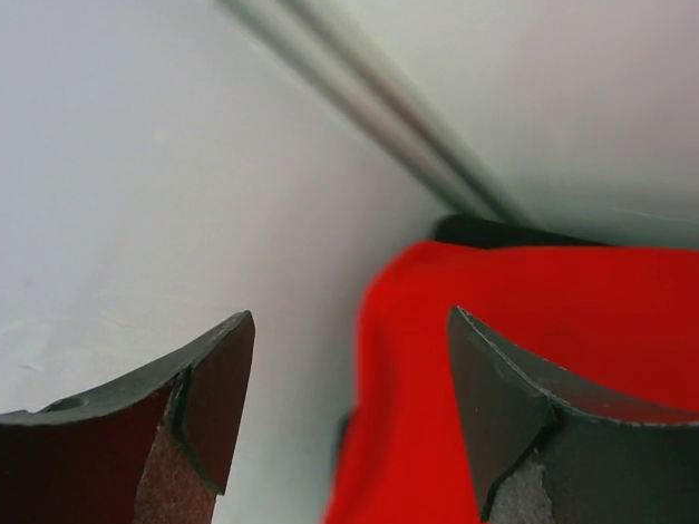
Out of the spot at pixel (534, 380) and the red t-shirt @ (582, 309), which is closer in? the spot at pixel (534, 380)
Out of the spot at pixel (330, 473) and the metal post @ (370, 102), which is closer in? the metal post @ (370, 102)
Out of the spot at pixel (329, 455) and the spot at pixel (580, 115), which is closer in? the spot at pixel (580, 115)
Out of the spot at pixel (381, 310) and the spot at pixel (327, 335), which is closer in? the spot at pixel (381, 310)
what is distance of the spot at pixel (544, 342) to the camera about 0.203 meters
